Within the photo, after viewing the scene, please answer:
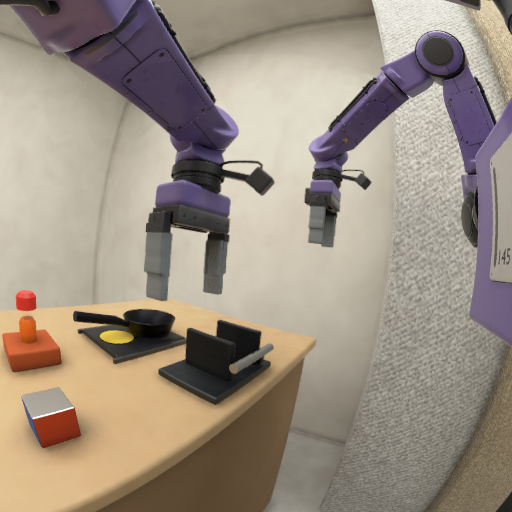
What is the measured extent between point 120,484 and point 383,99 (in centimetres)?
67.4

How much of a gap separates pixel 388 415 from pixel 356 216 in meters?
0.916

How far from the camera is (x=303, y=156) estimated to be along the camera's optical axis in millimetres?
1348

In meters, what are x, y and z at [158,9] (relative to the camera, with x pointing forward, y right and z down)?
(0.114, -0.070, -0.176)

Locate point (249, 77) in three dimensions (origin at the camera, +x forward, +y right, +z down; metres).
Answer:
(1.552, -0.047, -1.293)

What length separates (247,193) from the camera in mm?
1512

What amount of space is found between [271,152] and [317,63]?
0.715 metres

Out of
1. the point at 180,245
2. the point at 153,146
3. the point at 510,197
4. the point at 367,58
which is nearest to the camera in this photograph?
the point at 510,197

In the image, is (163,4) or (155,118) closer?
(155,118)

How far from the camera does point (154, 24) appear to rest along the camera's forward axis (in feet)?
0.367

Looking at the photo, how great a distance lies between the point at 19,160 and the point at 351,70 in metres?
2.710

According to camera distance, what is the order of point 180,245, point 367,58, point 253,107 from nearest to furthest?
1. point 367,58
2. point 253,107
3. point 180,245

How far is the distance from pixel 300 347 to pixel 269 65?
180.1 cm

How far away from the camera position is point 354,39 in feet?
3.868

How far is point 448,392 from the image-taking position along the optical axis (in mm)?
506

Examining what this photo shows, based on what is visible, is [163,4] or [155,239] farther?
[163,4]

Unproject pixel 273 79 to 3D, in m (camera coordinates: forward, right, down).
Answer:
(1.457, 0.119, -1.197)

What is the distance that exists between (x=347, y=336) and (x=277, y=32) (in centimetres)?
217.1

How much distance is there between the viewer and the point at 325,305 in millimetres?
1263

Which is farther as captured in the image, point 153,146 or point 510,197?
point 153,146

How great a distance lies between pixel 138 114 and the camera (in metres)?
2.200

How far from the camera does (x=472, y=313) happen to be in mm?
250

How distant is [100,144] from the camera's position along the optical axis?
2.211 meters
